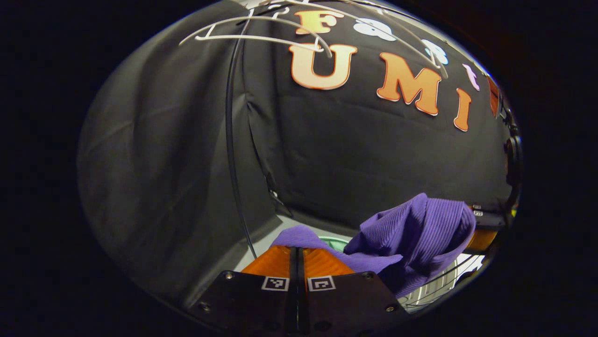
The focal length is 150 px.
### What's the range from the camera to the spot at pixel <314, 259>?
95 millimetres

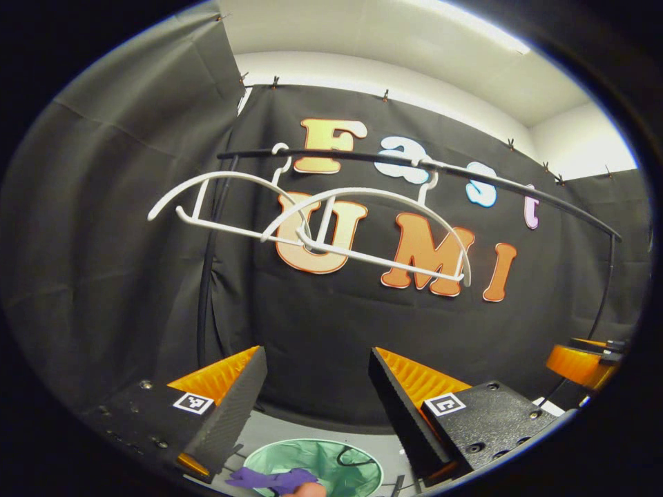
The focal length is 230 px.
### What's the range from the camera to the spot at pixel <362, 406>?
817 millimetres

